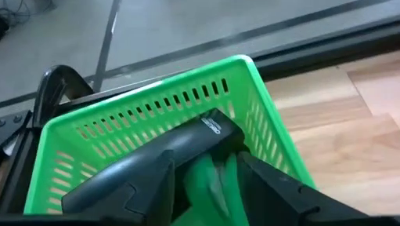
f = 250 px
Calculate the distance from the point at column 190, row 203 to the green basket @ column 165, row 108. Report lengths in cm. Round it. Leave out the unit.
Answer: 6
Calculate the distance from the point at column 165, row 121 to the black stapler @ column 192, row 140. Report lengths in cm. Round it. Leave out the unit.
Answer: 4
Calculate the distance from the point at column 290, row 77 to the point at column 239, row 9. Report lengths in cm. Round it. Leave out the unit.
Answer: 162
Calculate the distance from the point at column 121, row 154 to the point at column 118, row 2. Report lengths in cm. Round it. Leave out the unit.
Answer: 229
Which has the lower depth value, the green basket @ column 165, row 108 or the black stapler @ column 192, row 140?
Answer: black stapler
